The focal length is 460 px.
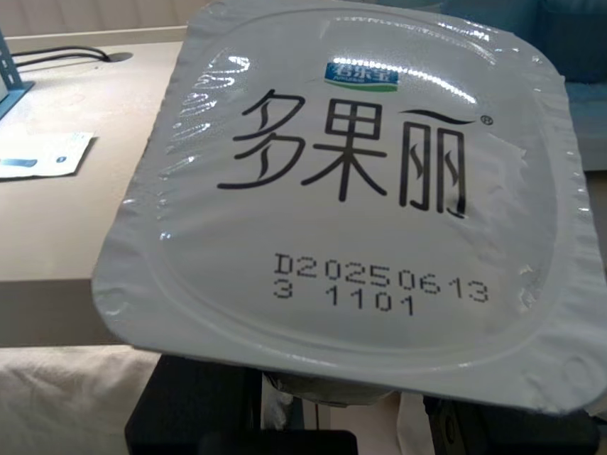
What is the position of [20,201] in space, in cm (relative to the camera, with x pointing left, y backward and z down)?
(30.2, -48.5, -2.8)

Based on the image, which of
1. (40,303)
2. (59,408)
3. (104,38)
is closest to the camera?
(40,303)

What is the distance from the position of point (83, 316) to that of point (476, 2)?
55.4 centimetres

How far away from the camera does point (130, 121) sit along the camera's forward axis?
63.7 centimetres

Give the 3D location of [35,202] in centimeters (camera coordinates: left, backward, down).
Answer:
(28.4, -48.4, -2.6)

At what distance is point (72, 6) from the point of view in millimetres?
903

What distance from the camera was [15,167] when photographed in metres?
0.536

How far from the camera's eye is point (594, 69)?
50.8cm

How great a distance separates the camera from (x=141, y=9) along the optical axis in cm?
91.0

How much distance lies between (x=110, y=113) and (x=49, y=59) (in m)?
0.322

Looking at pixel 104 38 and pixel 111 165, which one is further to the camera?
pixel 104 38

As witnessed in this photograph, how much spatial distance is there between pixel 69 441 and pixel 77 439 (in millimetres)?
14

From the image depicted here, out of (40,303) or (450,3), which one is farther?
(450,3)

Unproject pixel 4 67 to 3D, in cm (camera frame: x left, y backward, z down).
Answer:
(46.7, -71.4, -24.9)

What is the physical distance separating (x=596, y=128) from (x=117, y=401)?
0.705 metres

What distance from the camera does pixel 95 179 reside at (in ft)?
1.683

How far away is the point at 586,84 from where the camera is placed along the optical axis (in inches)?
20.40

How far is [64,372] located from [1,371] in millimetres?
102

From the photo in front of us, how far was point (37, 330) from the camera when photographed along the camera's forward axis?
429 mm

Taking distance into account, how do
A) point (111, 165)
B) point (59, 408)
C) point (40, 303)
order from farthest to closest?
point (59, 408)
point (111, 165)
point (40, 303)

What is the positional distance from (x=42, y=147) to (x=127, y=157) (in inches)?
4.65

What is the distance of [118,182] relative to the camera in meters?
0.507
